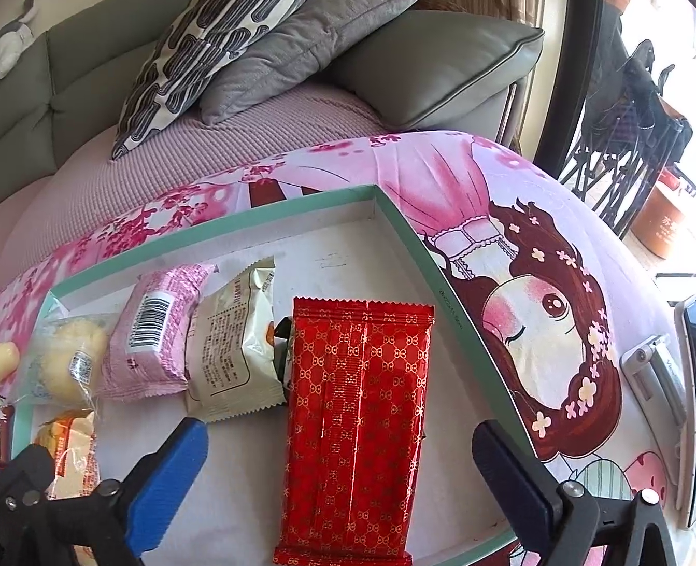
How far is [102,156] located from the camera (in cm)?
39.6

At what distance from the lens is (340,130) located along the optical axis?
38.9 cm

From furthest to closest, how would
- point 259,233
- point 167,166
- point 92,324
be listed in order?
point 167,166, point 259,233, point 92,324

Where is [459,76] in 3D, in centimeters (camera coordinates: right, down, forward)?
(14.9, -28.3, 34.6)

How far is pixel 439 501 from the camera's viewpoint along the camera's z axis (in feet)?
0.381

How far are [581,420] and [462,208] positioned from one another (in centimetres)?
18.5

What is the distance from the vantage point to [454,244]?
0.224 meters

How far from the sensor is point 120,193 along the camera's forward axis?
0.320 metres

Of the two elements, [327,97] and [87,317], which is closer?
[87,317]

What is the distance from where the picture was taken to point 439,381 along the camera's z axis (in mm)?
155

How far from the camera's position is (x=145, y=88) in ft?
1.086

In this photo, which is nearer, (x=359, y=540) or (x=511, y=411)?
(x=359, y=540)

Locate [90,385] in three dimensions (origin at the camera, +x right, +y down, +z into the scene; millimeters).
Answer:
(-143, 51, 127)

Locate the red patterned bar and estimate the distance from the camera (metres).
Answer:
(358,428), 0.115 metres

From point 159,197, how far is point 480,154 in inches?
14.13

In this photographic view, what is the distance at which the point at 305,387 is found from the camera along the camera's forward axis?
4.82 inches

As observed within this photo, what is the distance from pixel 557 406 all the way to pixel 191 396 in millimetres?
203

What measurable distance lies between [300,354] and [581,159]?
123.2 centimetres
